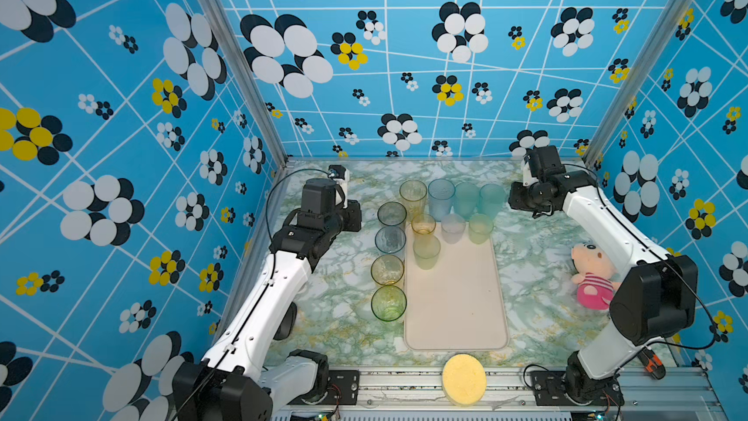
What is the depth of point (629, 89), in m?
0.994
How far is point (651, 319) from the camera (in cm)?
45.7
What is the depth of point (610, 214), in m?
0.540
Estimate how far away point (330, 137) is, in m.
1.207
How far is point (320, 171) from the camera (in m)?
0.666
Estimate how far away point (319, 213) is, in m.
0.583
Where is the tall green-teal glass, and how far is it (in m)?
(488, 203), 0.990 m
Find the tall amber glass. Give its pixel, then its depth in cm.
(414, 200), 93.3 cm
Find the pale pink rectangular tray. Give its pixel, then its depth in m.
(448, 310), 0.858 m
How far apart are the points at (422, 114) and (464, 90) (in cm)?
16.8
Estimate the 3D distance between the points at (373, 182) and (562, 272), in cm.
67.8
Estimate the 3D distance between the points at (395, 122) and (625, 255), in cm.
84.9
